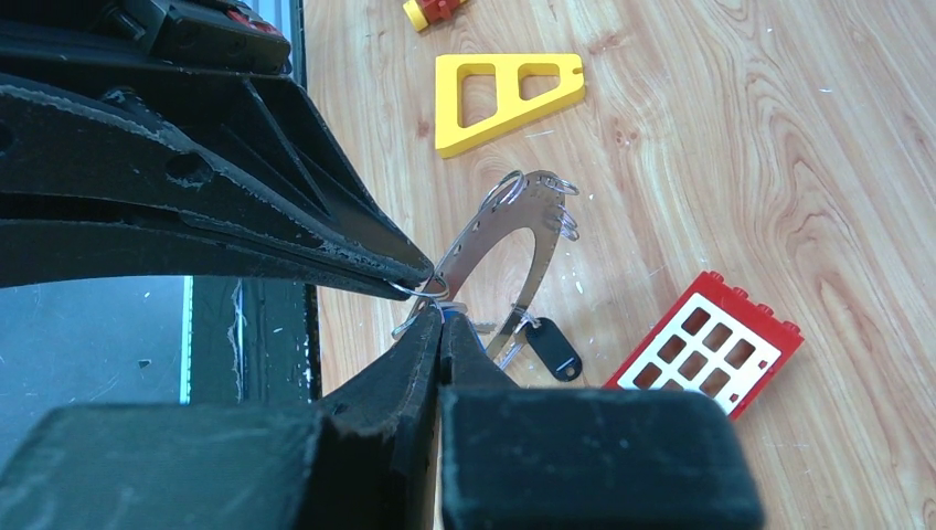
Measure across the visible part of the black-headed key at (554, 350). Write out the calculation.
Actual span ~ 4.6 cm
Edge pixels: (533, 322), (575, 378)
Span in the image = sqrt((575 - 533)**2 + (378 - 322)**2) = 70 px
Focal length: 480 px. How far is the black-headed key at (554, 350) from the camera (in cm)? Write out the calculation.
Distance = focal length * actual span / span in the image = 480 * 4.6 / 70 = 31.5 cm
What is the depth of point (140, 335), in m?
0.444
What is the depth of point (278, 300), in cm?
41.1
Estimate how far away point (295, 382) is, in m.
0.383
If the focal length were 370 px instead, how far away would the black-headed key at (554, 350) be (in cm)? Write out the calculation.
Distance = focal length * actual span / span in the image = 370 * 4.6 / 70 = 24.3 cm
